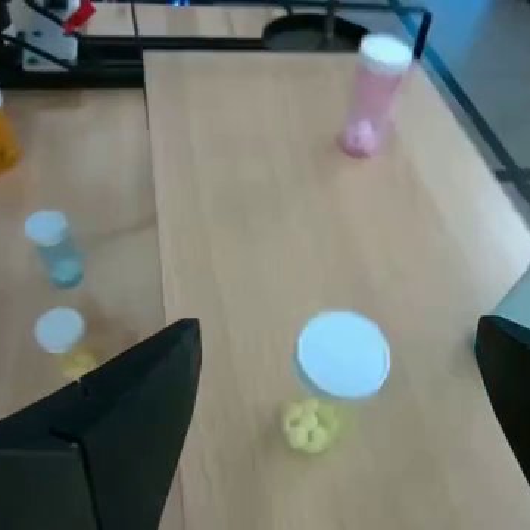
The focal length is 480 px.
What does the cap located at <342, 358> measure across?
I'd estimate 2.6 centimetres.
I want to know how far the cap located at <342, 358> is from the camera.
Looks like 13.1 centimetres.
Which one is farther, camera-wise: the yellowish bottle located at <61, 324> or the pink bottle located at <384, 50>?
Probably the yellowish bottle.
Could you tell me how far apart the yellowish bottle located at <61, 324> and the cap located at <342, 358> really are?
Looks like 21.3 centimetres.
